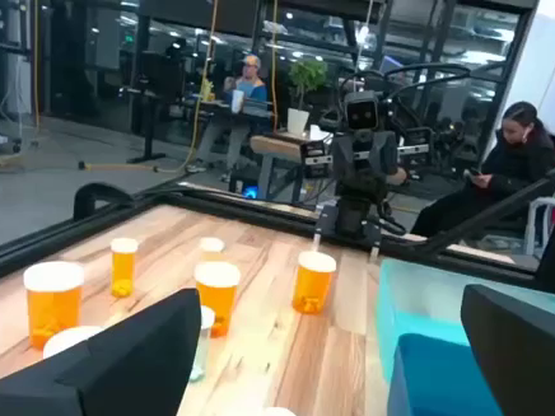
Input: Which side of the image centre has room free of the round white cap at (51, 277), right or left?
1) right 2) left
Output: 1
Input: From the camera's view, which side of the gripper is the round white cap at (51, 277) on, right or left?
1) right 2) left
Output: 2
